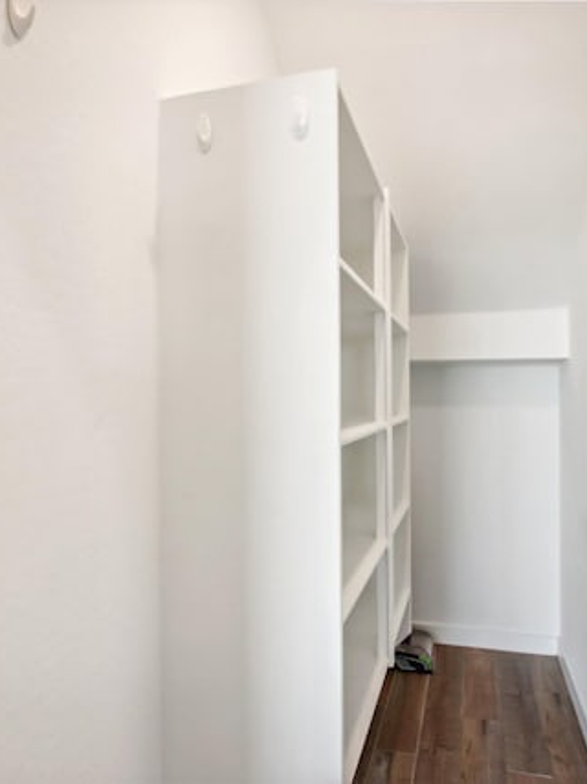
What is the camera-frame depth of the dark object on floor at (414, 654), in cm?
207.2
